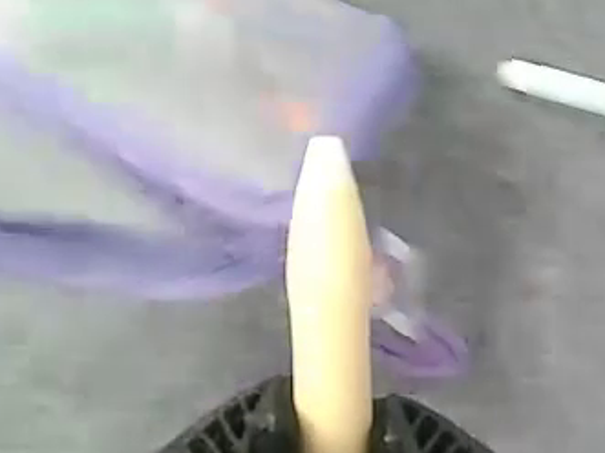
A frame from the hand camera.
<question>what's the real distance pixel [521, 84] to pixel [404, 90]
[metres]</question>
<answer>about 0.050 m</answer>
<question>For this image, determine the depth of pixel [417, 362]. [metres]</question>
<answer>about 0.323 m</answer>
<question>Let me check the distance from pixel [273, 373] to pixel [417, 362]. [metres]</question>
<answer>about 0.058 m</answer>
